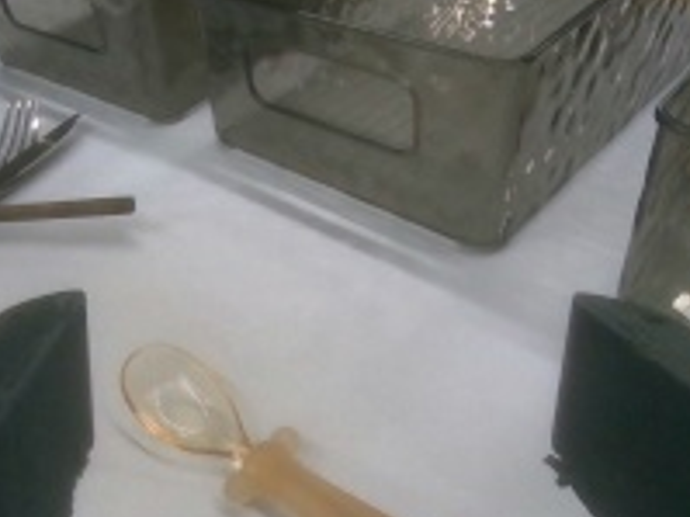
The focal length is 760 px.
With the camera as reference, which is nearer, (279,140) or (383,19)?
(279,140)

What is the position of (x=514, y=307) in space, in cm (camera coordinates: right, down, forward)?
(5.7, 1.7, 26.7)

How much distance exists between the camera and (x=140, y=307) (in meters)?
0.272

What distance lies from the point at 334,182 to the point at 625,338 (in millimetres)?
237

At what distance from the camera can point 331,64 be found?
28.3 cm

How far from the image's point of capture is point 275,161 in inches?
13.29

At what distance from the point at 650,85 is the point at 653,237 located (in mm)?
148

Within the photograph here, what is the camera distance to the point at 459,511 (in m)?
0.207

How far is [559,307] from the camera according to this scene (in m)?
0.267

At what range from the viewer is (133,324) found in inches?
10.46

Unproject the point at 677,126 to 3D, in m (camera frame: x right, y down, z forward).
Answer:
(0.085, -0.034, 0.207)

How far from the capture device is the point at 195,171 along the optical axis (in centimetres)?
34.1

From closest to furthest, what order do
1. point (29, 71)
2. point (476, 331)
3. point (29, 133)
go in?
point (476, 331) < point (29, 133) < point (29, 71)

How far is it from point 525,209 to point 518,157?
0.032 meters

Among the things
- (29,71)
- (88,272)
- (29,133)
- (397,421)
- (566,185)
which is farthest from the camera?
(29,71)

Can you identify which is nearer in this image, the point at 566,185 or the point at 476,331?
the point at 476,331

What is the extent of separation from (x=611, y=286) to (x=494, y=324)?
4.6 cm

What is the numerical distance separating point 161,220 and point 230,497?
0.140 m

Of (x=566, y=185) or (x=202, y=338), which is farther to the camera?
(x=566, y=185)

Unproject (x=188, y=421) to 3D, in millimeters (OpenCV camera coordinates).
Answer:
(-49, 51, 231)

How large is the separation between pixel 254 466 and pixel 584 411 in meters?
0.132

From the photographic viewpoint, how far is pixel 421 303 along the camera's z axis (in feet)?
0.888

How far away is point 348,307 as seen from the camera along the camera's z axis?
26.9cm
